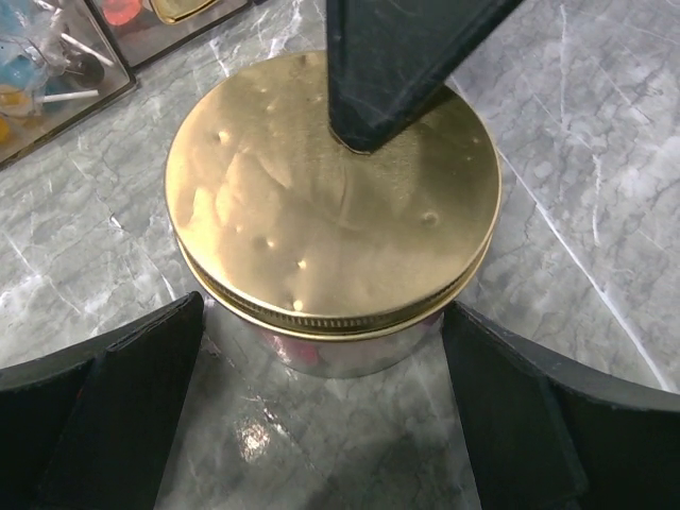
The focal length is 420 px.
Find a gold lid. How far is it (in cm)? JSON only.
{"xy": [320, 239], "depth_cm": 9.1}
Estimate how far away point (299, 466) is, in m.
0.133
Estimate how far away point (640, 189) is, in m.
0.178
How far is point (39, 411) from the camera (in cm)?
6.9
